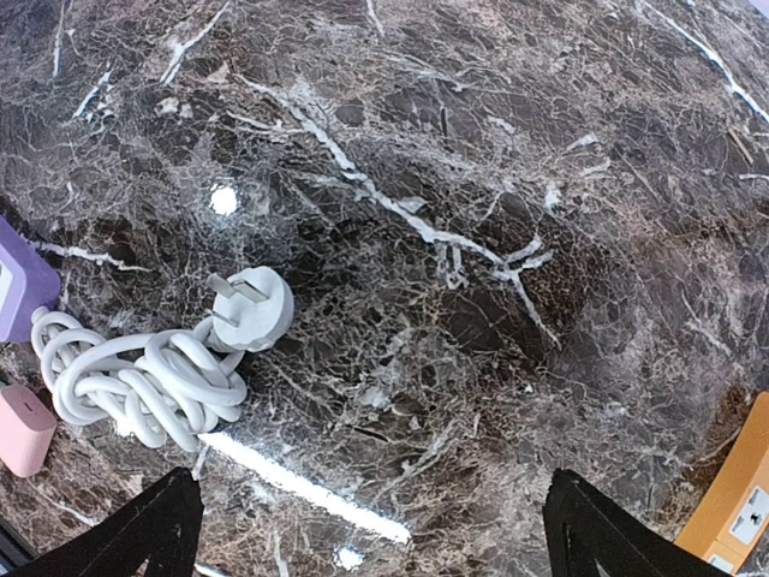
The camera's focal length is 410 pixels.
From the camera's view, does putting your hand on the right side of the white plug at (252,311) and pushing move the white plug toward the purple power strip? yes
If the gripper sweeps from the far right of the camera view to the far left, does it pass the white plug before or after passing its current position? after
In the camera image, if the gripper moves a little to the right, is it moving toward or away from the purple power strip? away from
